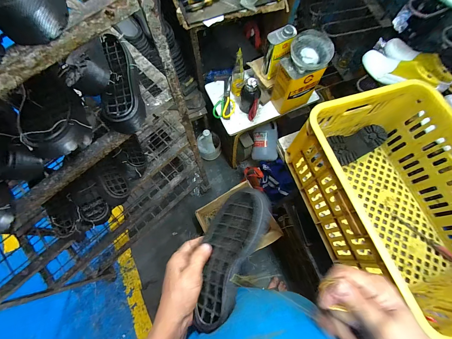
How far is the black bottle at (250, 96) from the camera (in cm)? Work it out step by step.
Edge pixels: (257, 79), (242, 111)
Physical span ≈ 15.3 cm
Span in pixels = √((257 − 242)² + (111 − 79)²) = 35 px
Focal length ≈ 220 px
Depth = focal length × physical span / span in pixels = 220 × 15.3 / 35 = 96.2 cm
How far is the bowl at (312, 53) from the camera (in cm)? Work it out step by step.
Edge pixels: (290, 50), (334, 50)
Physical span ≈ 16.9 cm
Span in pixels = 334 − 290 = 44 px
Depth = focal length × physical span / span in pixels = 220 × 16.9 / 44 = 84.5 cm
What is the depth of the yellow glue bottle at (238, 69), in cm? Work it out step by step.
Edge pixels: (239, 48), (237, 96)
Physical span ≈ 20.9 cm
Span in pixels = √((239 − 237)² + (96 − 48)²) = 48 px
Depth = focal length × physical span / span in pixels = 220 × 20.9 / 48 = 95.8 cm
